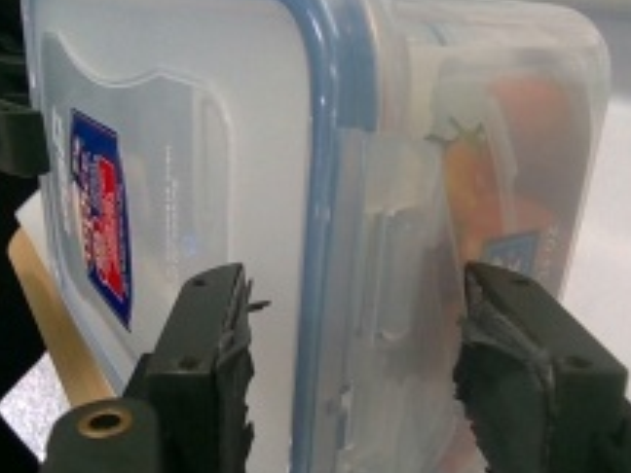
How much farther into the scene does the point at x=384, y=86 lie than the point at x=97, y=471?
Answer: The point at x=384, y=86 sits 2.6 centimeters further back.
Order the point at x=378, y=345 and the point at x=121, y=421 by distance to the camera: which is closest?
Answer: Should be the point at x=121, y=421.
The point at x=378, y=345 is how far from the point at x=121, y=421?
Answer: It comes to 4.3 centimeters.
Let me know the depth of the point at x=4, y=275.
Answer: Looks like 124.0 centimeters.
